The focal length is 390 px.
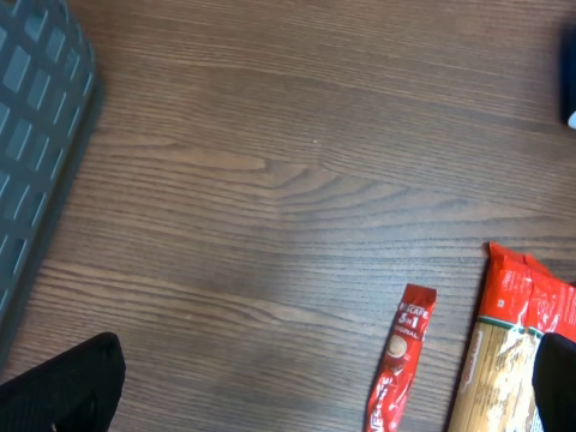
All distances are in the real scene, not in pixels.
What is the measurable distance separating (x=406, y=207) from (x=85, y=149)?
29.3 cm

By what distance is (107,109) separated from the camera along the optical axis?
0.374 m

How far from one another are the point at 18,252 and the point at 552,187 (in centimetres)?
44.3

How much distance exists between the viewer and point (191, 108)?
0.372 m

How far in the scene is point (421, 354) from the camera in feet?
1.033

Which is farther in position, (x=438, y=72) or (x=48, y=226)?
(x=438, y=72)

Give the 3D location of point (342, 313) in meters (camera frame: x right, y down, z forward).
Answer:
(0.047, 0.082, 0.325)

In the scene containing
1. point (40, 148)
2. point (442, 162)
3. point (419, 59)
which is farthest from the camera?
point (419, 59)

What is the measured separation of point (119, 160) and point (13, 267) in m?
0.120

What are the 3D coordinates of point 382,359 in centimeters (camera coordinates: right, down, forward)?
(7.8, 11.9, 31.6)

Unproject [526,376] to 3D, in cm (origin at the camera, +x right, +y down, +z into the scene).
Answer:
(5.3, 3.6, 8.2)

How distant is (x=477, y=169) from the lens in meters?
0.348

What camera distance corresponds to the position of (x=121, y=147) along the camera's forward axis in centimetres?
36.6

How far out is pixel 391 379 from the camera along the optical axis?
0.300 metres

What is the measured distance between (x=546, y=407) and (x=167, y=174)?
1.093 ft

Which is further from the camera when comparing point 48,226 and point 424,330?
point 48,226

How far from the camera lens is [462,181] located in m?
0.346

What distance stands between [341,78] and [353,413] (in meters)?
0.299

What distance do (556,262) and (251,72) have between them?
33.2 cm

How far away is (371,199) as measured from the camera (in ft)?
1.134

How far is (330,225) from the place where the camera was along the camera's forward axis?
34.2cm

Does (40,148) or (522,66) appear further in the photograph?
(522,66)

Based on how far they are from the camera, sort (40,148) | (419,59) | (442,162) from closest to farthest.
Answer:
1. (40,148)
2. (442,162)
3. (419,59)
